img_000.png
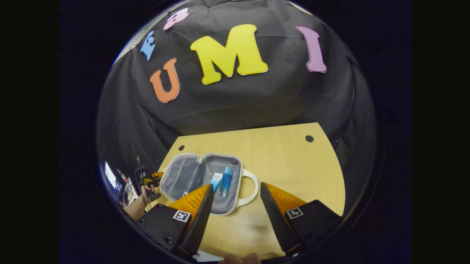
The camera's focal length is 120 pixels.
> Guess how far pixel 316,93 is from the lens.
52.8 centimetres
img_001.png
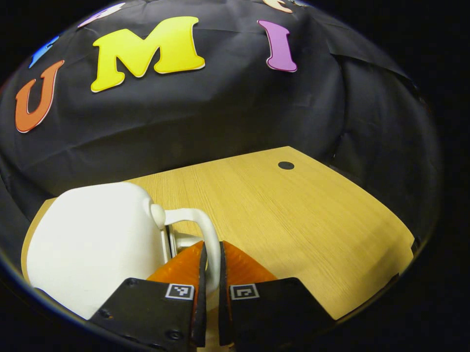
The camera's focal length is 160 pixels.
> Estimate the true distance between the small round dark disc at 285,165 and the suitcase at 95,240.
45.2 centimetres
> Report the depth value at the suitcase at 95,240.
8.3 centimetres
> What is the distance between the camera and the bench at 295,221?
25.1 centimetres
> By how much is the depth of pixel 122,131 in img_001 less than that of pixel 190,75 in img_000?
24.1 centimetres
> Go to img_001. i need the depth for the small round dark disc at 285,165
43.2 centimetres
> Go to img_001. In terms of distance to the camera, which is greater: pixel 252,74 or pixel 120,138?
Pixel 252,74
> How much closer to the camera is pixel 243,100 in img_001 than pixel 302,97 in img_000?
17.1 centimetres
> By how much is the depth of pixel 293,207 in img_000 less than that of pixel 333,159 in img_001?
57.8 centimetres
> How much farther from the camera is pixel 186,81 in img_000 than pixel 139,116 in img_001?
27.2 centimetres
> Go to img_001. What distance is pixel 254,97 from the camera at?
41.1 centimetres
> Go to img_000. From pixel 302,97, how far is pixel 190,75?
65.5 centimetres
